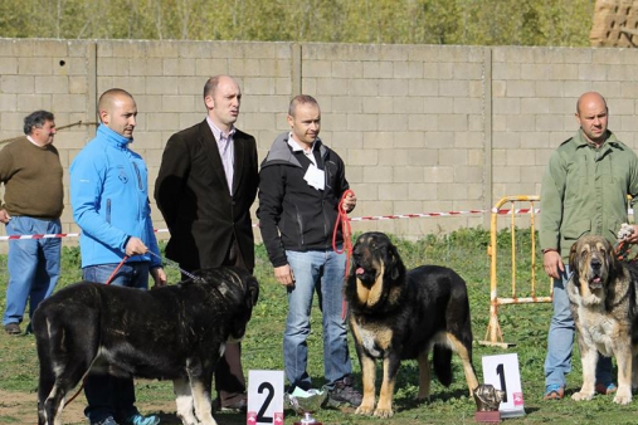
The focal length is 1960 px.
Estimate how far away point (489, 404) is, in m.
12.633
